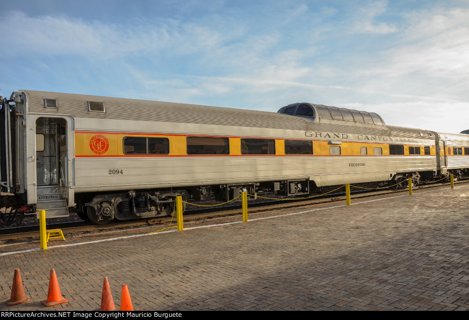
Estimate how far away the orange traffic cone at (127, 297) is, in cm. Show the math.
Edges: (126, 284), (126, 310)
Actual span ≈ 30.1 cm
Span in the image = 310 - 284 = 26 px
Focal length ≈ 350 px
Depth = focal length · actual span / span in the image = 350 · 30.1 / 26 = 405.2 cm
